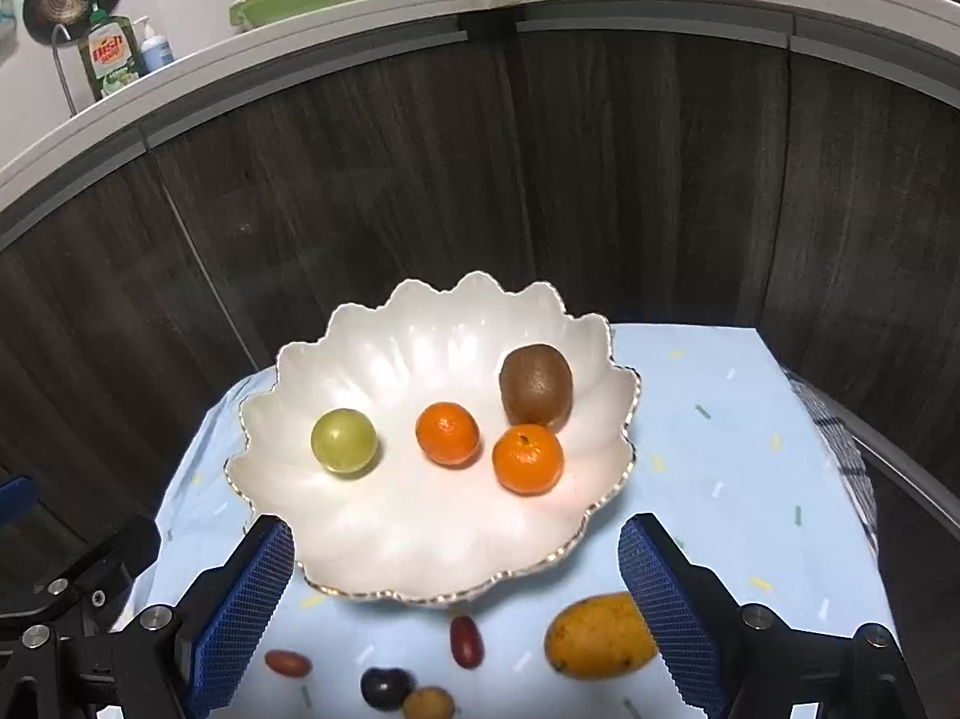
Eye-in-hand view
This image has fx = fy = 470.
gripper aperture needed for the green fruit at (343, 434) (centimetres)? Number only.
4.9

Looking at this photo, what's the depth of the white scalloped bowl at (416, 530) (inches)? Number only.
12.2

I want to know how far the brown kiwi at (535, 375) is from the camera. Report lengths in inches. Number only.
12.7

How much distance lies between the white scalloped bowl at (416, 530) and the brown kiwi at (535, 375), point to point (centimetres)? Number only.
13.4

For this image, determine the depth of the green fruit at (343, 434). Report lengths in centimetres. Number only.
33.2

